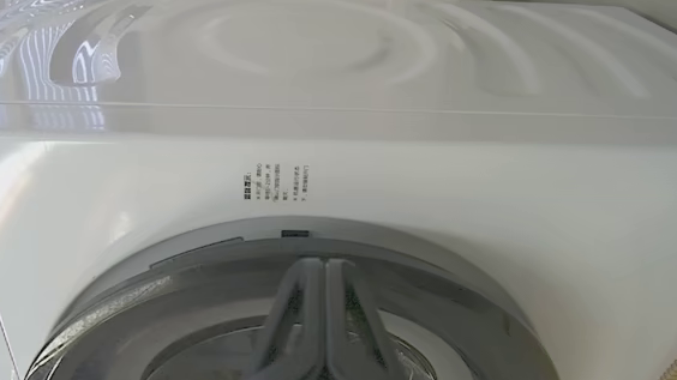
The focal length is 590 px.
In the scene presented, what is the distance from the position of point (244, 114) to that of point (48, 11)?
32.4 cm

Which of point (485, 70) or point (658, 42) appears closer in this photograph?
point (485, 70)

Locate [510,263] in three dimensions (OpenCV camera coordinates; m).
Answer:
(0.130, 0.056, 0.451)

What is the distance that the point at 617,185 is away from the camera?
16.60 inches

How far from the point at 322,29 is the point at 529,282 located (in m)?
0.308

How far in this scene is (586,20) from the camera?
26.64 inches

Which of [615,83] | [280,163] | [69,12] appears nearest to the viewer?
[280,163]

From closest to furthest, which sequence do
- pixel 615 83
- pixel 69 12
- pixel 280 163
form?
pixel 280 163 < pixel 615 83 < pixel 69 12

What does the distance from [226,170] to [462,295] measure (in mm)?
180

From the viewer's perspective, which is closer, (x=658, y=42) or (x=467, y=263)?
(x=467, y=263)

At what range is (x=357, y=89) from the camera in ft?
1.508

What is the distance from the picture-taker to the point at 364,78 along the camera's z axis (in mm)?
478

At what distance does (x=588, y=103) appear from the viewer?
46.6cm

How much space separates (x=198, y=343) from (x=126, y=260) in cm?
8.7

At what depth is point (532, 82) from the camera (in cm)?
49.5

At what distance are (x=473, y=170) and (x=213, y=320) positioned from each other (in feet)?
0.698

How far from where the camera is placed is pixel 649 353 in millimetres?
515

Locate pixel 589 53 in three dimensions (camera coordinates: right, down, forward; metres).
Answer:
(0.241, -0.131, 0.573)

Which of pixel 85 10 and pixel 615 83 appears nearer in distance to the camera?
pixel 615 83

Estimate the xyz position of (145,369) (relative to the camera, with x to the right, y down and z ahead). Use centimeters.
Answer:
(-15.3, 14.4, 46.4)

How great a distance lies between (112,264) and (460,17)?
1.487 feet

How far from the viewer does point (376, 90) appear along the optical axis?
462mm

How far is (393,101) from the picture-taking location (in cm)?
44.3
